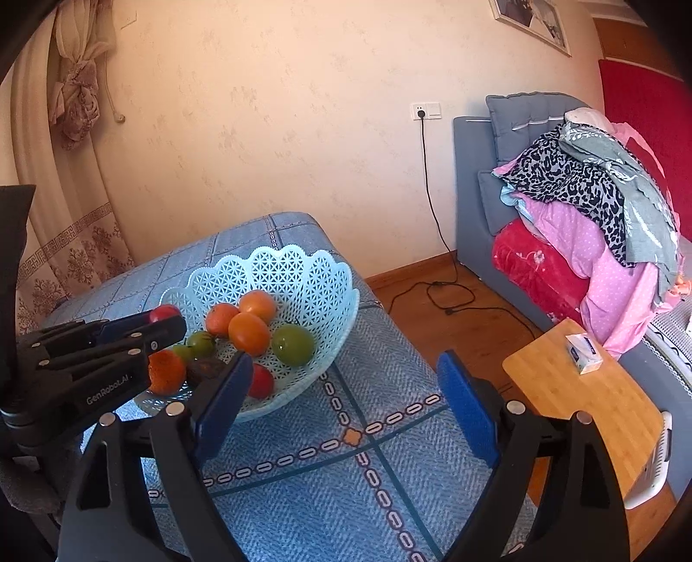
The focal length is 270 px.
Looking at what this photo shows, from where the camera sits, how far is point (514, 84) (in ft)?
3.485

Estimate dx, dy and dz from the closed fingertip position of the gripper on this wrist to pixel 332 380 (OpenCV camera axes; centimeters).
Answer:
(-0.9, 4.0, 7.2)

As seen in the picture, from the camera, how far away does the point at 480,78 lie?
1.016 meters

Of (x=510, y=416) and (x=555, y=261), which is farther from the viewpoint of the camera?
(x=555, y=261)

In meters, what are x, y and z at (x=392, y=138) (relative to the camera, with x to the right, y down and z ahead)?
(0.236, -0.685, 1.111)

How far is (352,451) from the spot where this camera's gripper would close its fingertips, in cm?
7.5

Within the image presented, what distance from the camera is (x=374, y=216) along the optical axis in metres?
1.292

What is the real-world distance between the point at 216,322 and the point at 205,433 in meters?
0.191

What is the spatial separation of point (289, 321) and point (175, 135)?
107.8 cm

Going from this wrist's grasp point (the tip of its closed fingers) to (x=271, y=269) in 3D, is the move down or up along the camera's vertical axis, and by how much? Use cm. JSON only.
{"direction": "up", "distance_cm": 5.2}

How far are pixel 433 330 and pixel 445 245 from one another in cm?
58.6

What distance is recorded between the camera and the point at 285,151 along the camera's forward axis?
3.335ft

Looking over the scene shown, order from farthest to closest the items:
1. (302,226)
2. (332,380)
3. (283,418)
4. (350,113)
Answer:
(350,113) → (302,226) → (332,380) → (283,418)

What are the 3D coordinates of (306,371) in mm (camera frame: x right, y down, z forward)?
(-29, 69, 201)

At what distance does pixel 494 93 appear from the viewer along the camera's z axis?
3.529 ft

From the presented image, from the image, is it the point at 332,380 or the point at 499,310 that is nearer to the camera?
the point at 332,380

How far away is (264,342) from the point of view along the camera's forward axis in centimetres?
21.8

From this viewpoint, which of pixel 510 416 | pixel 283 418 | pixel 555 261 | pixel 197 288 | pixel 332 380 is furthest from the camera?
pixel 555 261

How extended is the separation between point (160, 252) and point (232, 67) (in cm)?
89.5

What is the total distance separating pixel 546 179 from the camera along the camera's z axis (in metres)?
0.869

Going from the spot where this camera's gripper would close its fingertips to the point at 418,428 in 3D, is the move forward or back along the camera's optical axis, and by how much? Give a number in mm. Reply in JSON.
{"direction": "forward", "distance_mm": 25}

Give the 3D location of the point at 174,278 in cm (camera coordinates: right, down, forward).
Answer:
(-29.9, -1.0, 40.5)

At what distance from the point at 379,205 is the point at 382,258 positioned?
0.965ft

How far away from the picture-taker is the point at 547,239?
87.2 centimetres

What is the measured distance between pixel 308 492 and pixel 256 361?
127 millimetres

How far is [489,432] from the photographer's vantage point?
63 mm
